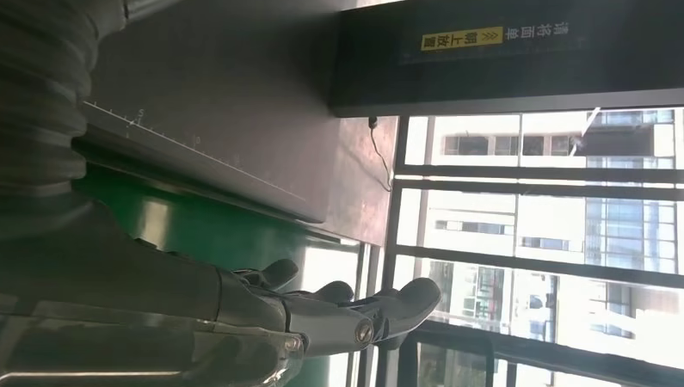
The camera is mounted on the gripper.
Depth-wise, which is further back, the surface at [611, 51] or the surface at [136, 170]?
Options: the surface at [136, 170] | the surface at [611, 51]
the surface at [611, 51]
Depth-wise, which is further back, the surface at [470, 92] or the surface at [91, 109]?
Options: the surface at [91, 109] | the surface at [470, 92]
the surface at [470, 92]
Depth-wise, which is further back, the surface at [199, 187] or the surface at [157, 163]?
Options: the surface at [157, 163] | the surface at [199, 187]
the surface at [199, 187]
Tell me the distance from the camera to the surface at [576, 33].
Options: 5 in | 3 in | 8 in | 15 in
15 in
